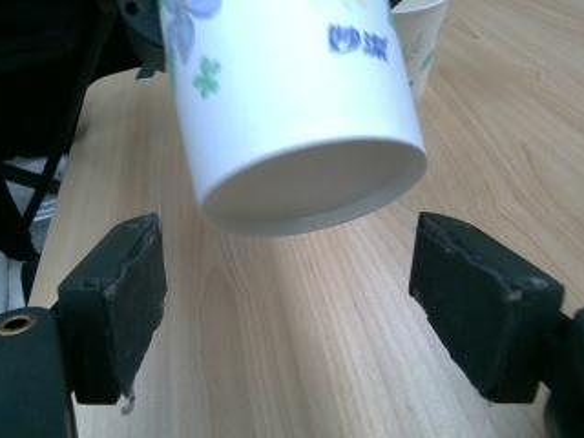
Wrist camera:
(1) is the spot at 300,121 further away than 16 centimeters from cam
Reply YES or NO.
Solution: NO
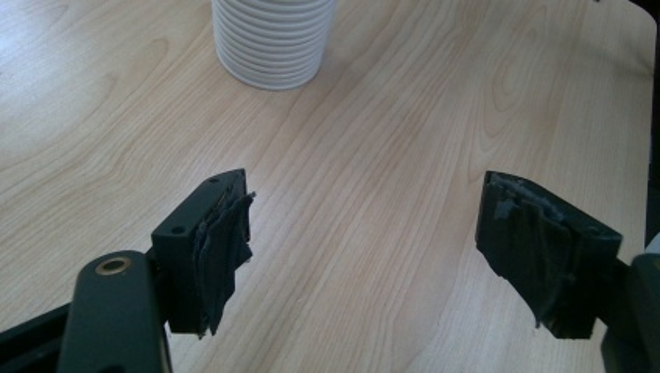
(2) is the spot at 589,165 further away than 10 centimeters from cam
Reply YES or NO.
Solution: YES
